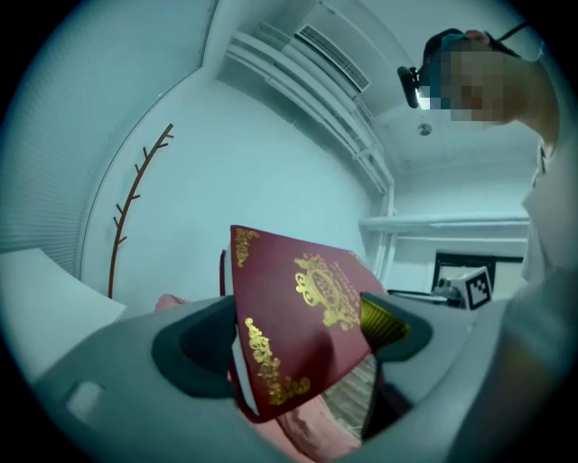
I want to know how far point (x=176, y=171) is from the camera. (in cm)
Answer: 85.2 centimeters
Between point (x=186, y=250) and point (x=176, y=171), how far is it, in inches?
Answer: 25.3 inches
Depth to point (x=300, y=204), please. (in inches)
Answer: 58.3 inches
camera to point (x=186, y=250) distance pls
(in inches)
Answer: 36.2 inches
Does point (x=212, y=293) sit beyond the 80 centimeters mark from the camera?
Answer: yes
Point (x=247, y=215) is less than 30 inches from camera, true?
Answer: no
